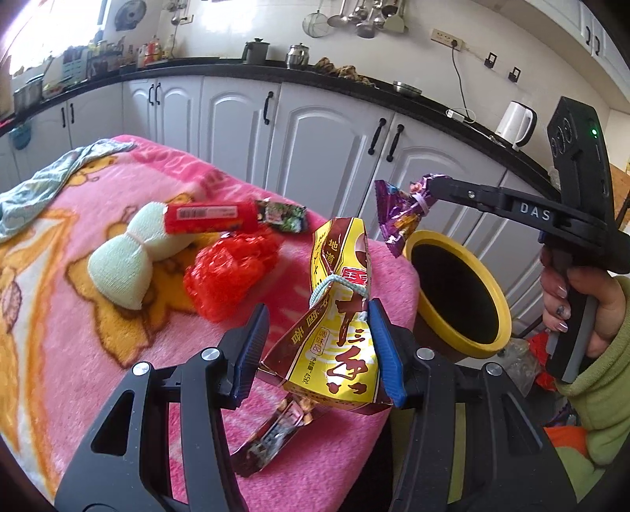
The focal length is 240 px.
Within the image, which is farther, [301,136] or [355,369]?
[301,136]

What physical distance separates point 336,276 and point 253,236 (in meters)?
0.113

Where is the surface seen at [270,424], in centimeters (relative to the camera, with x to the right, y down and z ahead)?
(-3.2, 12.3, 13.7)

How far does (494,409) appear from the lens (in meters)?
0.045

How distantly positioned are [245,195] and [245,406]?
0.281 meters

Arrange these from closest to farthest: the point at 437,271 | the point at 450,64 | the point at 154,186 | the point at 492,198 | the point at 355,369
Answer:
the point at 355,369 < the point at 492,198 < the point at 154,186 < the point at 437,271 < the point at 450,64

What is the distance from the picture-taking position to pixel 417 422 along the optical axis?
0.049 meters

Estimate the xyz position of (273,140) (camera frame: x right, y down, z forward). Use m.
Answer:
(-0.155, -0.409, 0.825)

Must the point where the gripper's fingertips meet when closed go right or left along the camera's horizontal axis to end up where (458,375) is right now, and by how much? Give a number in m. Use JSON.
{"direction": "right", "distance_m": 0.051}

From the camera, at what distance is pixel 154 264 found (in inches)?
8.38

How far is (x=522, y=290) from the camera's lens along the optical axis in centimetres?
71.7

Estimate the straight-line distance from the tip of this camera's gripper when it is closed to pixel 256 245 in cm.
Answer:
9.0

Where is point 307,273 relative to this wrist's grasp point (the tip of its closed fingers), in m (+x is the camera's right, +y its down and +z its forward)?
(-0.007, -0.010, 0.126)

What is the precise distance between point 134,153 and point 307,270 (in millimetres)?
451

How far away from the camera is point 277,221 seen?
0.289 metres

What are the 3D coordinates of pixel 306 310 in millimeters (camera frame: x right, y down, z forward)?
(-8, 56, 223)

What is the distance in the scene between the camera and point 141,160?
364 mm

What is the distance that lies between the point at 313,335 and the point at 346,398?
32 mm

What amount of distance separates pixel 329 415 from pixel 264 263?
0.433 ft

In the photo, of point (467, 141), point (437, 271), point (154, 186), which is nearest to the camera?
point (154, 186)

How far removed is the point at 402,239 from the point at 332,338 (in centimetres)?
14.8

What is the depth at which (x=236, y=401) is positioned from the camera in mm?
62

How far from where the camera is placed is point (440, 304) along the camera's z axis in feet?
1.697

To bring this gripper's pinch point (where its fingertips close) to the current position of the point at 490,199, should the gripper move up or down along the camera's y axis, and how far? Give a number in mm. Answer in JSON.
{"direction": "up", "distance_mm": 69}

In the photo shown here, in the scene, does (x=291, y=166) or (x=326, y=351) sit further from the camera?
(x=291, y=166)

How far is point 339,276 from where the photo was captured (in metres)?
0.121

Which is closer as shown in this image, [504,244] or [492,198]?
[492,198]
